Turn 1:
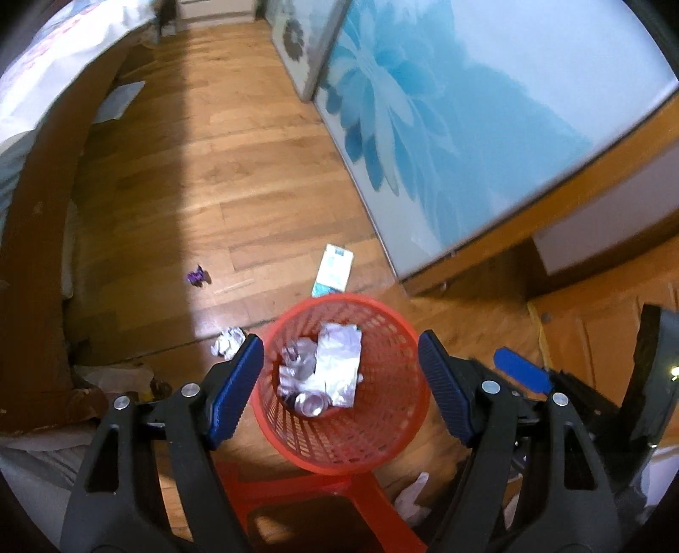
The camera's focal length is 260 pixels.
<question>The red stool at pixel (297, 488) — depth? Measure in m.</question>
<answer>About 0.35 meters.</answer>
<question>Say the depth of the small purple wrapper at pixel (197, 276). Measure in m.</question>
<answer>About 0.53 meters.</answer>
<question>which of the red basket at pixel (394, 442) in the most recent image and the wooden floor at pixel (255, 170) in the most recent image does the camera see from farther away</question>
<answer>The wooden floor.</answer>
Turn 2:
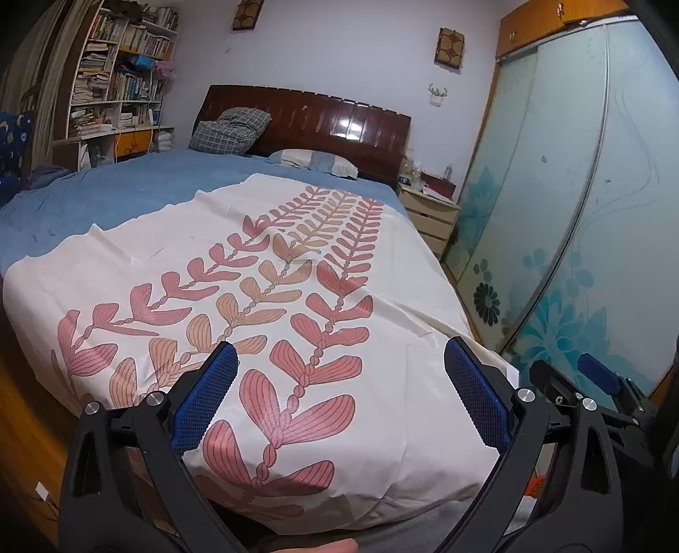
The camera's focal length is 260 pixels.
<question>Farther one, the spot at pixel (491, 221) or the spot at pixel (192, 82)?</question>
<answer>The spot at pixel (192, 82).</answer>
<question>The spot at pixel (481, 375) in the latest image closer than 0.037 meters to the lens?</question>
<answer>Nope.</answer>
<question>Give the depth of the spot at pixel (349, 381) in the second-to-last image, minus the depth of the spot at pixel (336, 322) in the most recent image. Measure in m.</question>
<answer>0.16 meters.</answer>
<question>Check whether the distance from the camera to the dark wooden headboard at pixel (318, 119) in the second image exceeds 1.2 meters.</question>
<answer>Yep.</answer>
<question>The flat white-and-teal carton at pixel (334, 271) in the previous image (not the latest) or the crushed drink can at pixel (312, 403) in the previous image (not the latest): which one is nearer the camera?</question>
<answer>The crushed drink can.</answer>
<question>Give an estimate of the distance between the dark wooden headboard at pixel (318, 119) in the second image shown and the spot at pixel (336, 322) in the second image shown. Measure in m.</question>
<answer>About 1.96 meters.</answer>
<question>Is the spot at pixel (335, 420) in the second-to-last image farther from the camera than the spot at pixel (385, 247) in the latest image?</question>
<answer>Nope.</answer>
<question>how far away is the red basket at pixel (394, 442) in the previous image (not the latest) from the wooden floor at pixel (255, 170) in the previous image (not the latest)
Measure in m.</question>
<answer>About 0.72 meters.</answer>
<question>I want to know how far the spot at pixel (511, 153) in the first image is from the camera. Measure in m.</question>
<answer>About 0.31 meters.</answer>
